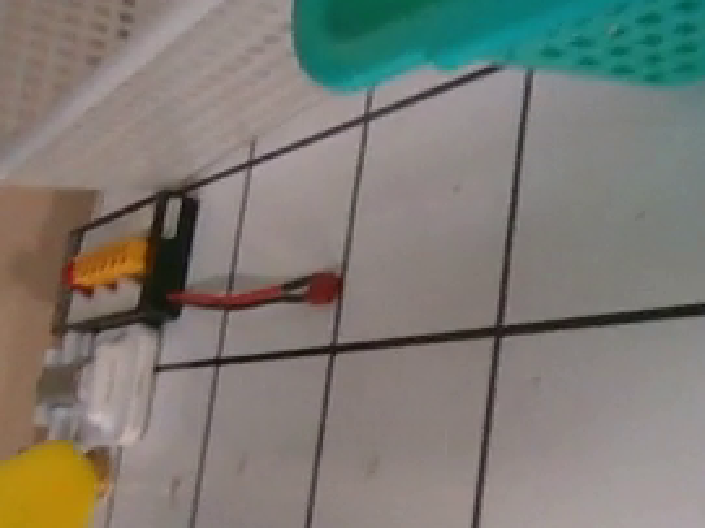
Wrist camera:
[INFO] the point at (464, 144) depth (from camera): 38.4 centimetres
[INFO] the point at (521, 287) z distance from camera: 33.7 centimetres
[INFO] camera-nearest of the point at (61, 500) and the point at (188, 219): the point at (61, 500)
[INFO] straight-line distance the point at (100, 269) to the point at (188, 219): 6.7 centimetres
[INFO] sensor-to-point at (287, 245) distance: 47.5 centimetres
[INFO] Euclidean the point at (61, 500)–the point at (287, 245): 22.8 centimetres
